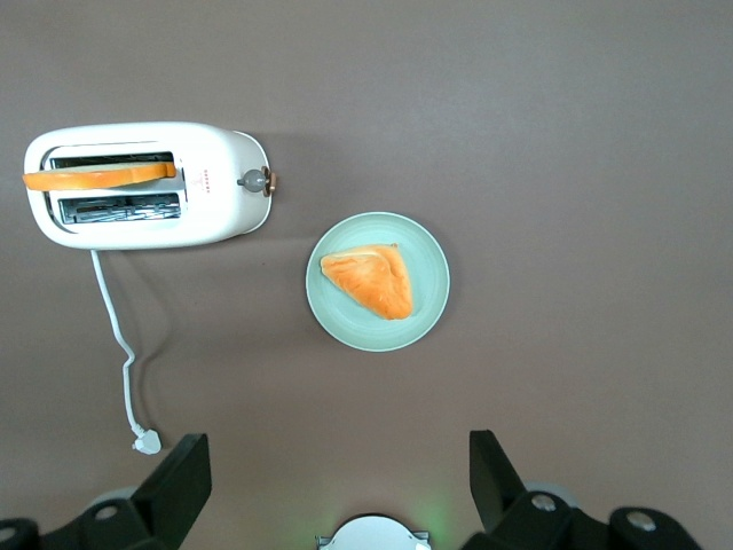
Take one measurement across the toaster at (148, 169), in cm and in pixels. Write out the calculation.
Real size ≈ 12.8 cm
Edges: (146, 123), (152, 248)
Apparent size = √((152 − 146)² + (248 − 123)²) = 125 px
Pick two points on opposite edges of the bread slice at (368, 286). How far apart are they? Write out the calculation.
Real size ≈ 9.4 cm
Edges: (358, 246), (375, 313)
Apparent size = √((375 − 358)² + (313 − 246)²) = 69 px
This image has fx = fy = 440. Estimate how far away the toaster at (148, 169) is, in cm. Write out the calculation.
Distance = focal length × real size / apparent size = 440 × 12.8 / 125 = 45.1 cm
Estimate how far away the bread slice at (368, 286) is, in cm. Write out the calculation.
Distance = focal length × real size / apparent size = 440 × 9.4 / 69 = 59.9 cm
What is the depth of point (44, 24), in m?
0.569
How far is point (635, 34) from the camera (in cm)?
56.2
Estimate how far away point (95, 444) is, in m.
0.695
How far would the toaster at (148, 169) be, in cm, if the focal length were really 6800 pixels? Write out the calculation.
Distance = focal length × real size / apparent size = 6800 × 12.8 / 125 = 696.3 cm
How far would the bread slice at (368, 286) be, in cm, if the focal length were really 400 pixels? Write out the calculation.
Distance = focal length × real size / apparent size = 400 × 9.4 / 69 = 54.5 cm
